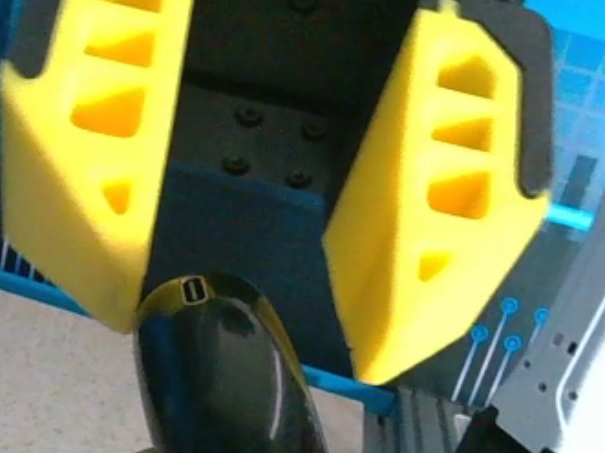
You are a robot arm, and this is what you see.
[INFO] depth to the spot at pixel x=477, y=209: 0.115 m
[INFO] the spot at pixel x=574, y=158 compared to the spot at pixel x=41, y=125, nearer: the spot at pixel x=41, y=125
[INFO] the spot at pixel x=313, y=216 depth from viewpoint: 0.756 m
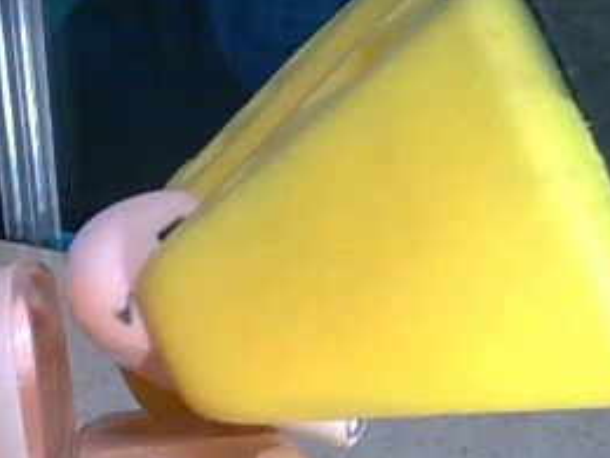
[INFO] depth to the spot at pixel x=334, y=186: 0.069 m
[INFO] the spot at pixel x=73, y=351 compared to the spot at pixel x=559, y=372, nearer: the spot at pixel x=559, y=372
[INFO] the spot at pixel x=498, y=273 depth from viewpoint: 0.068 m
